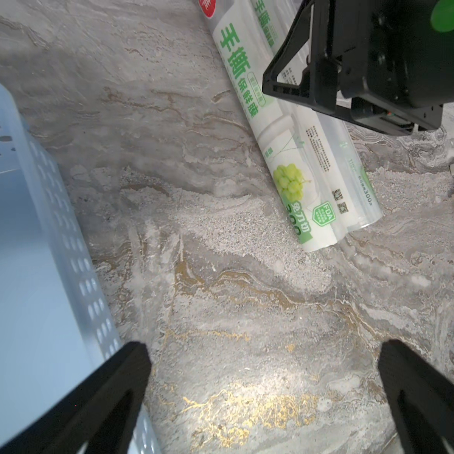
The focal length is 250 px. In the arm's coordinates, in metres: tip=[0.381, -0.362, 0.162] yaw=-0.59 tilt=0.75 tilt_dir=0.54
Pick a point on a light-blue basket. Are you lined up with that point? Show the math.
Light-blue basket: at (11, 331)
Going straight down, the gripper lands at: (205, 305)
Error right in the image ≈ -0.134 m
Error up in the image ≈ -0.010 m
Image right, in the arm's axes = (cos(yaw), sin(yaw)) = (cos(-0.59), sin(-0.59)) = (0.831, -0.556)
Image up, in the arm's axes = (-sin(yaw), cos(yaw)) = (0.556, 0.831)
Move = error right × image right + error up × image up = -0.134 × (0.831, -0.556) + (-0.010) × (0.556, 0.831) = (-0.117, 0.066) m
Target = tip + move = (0.381, -0.362) + (-0.117, 0.066) = (0.264, -0.296) m
Distance to move = √((-0.117)² + 0.066²) = 0.134 m
Lined up (within 0.02 m)? 0.134 ≥ 0.02, so no
